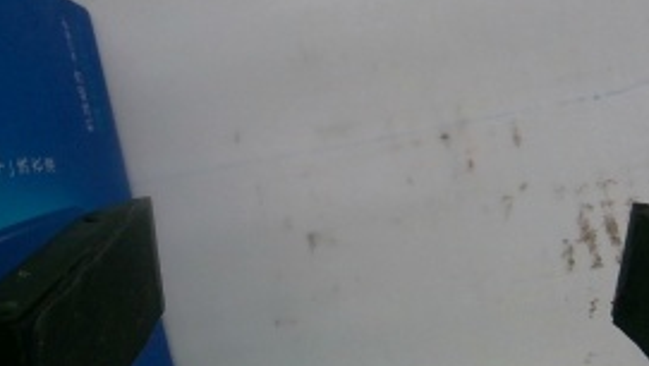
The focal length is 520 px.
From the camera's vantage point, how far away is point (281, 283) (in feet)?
0.798

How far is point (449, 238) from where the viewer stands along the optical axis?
237mm

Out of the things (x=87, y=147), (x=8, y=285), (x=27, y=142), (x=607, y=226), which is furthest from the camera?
(x=607, y=226)

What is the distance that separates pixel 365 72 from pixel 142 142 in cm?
10.8

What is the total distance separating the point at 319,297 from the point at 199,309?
0.057 meters

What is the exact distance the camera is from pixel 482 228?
236mm

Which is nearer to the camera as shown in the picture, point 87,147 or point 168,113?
point 87,147

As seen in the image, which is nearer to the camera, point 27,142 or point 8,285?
point 8,285

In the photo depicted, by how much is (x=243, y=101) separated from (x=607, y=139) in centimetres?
16.5

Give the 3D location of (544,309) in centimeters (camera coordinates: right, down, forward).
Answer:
(10.2, 5.9, 23.7)

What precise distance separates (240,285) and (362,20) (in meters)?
0.134

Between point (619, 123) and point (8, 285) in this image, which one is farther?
point (619, 123)

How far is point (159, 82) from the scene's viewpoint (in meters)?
0.241

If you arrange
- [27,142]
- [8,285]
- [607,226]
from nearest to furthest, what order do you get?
[8,285]
[27,142]
[607,226]

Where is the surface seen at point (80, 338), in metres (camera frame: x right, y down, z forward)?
(-0.033, 0.021, 0.070)

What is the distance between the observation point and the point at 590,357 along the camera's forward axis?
0.237 metres

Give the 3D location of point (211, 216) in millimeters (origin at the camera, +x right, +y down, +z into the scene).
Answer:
(-52, 16, 243)

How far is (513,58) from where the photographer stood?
23.0 centimetres

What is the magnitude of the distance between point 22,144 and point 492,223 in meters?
0.189

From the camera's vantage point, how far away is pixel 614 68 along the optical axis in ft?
0.747

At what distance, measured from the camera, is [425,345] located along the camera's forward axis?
0.241 metres

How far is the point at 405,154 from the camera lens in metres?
0.236

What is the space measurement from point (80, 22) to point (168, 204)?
0.291 ft
